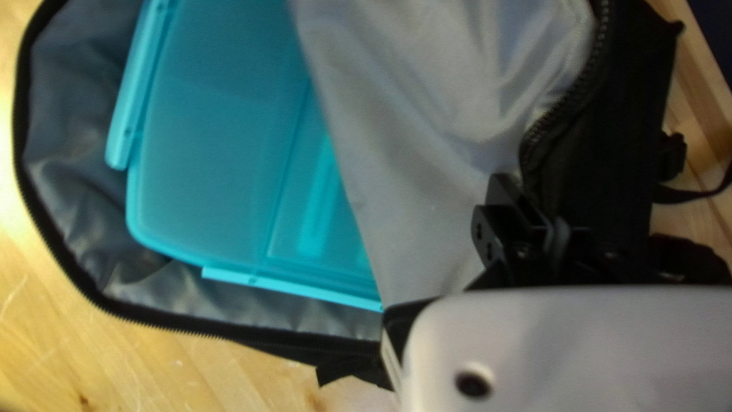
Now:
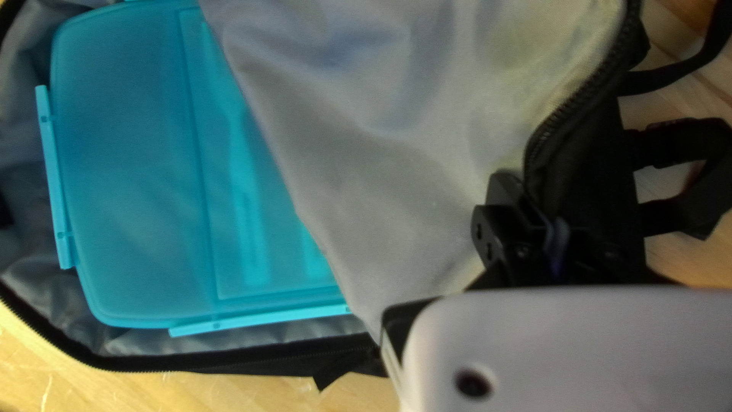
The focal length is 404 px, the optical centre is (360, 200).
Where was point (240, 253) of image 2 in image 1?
[304, 220]
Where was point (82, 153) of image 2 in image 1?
[187, 61]
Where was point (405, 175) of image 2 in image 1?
hidden
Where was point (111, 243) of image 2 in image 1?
[179, 161]
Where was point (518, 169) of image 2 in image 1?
moved
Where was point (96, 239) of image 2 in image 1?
[164, 150]
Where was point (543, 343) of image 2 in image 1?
on the gripper
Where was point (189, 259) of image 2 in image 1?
[252, 206]
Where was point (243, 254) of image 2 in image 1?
[305, 222]
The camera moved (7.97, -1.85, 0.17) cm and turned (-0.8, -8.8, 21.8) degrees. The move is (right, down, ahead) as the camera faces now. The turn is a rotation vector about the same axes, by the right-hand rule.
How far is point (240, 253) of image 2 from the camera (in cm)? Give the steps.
In image 1: (304, 220)
Lens distortion: small
Without the rotation = (304, 220) rotated by (0.8, 8.8, -21.8) degrees = (375, 222)
Disparity in x = 375 - 240 = 135 px
Pixels from centre = 375 - 360 = 15 px
Depth = (focal length * move right - pixels from centre * move ahead) / disparity = (404 * 7.97 - 15 * 0.17) / 135 = (3219.88 - 2.55) / 135 = 3217.33 / 135 = 23.8 cm
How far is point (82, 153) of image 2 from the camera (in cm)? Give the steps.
In image 1: (187, 61)
Lens distortion: small
Without the rotation = (187, 61) rotated by (0.8, 8.8, -21.8) degrees = (217, 122)
Disparity in x = 217 - 82 = 135 px
Pixels from centre = 217 - 360 = -143 px
Depth = (focal length * move right - pixels from centre * move ahead) / disparity = (404 * 7.97 - (-143) * 0.17) / 135 = (3219.88 - (-24.31)) / 135 = 3244.19 / 135 = 24.0 cm
